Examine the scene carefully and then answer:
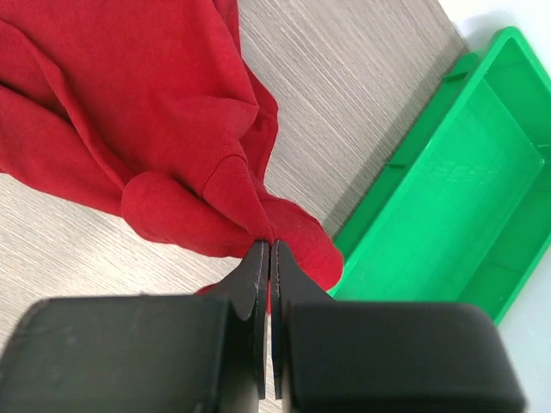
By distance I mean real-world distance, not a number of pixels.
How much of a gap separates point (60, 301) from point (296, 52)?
348 mm

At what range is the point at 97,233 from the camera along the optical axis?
30.6 centimetres

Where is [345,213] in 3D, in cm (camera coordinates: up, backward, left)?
(-0.9, -39.0, -7.9)

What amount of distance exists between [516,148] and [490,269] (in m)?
0.172

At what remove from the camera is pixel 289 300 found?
8.0 cm

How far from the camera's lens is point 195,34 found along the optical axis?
0.269 meters

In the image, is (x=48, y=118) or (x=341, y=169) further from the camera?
(x=341, y=169)

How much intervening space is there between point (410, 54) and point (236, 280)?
1.264ft

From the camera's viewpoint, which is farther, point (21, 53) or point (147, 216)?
point (21, 53)

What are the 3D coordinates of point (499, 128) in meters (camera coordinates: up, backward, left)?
(0.104, -0.446, -0.298)

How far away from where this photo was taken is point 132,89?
27.4 centimetres

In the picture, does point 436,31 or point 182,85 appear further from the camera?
point 436,31

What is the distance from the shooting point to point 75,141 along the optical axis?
0.257 m

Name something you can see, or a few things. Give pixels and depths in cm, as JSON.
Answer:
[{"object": "cloth", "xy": [164, 129], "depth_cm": 26.6}]

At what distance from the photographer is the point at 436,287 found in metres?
0.455

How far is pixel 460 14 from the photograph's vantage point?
39.0 centimetres

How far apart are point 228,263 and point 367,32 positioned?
28.9 cm

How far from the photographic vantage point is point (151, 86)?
0.276 m
